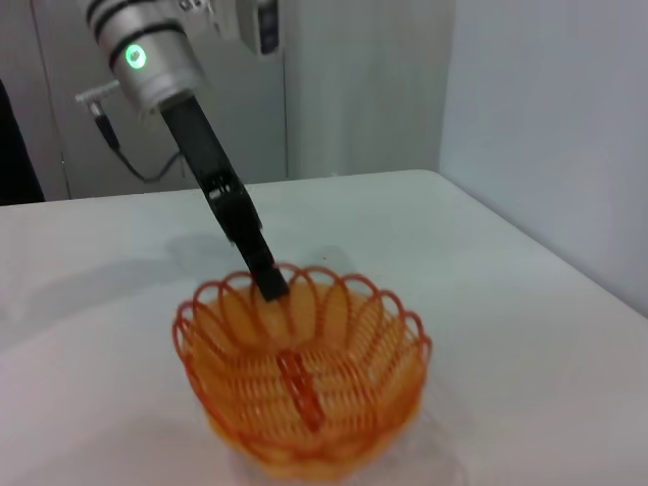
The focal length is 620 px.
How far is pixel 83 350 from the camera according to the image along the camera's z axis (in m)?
0.446

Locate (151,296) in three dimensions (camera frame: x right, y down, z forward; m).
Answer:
(-0.142, 0.044, 0.513)

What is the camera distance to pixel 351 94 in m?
1.253

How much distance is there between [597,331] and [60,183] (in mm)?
1535

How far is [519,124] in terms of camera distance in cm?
65.7

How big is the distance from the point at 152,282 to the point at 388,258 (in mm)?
219

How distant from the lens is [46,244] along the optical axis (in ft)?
1.929

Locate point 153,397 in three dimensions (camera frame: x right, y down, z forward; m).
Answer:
(-0.111, 0.101, 0.406)

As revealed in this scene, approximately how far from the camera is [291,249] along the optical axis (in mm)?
601

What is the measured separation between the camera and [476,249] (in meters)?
0.623

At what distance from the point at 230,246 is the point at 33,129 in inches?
48.77

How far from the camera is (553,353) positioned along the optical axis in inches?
18.55

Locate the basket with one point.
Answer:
(304, 377)

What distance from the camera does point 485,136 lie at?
2.370ft

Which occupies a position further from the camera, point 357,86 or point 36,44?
point 36,44

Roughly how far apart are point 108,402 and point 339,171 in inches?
40.98

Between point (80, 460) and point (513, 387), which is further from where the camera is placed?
point (513, 387)

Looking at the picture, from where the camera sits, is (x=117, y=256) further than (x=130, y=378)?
Yes
